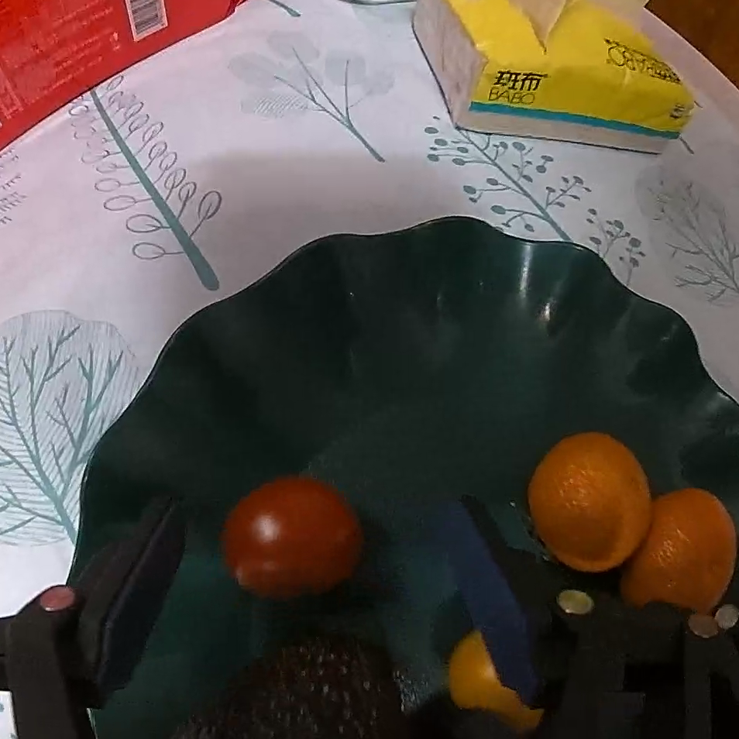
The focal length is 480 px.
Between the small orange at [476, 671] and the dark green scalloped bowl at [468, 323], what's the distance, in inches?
Approximately 4.2 inches.

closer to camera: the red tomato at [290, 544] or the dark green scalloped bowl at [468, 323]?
The red tomato.

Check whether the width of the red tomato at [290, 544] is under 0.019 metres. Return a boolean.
False

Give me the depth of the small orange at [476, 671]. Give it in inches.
Approximately 3.9 inches.

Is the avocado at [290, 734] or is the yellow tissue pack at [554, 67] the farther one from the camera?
The yellow tissue pack.

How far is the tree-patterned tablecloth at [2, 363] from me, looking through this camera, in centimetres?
Approximately 16.0 centimetres.

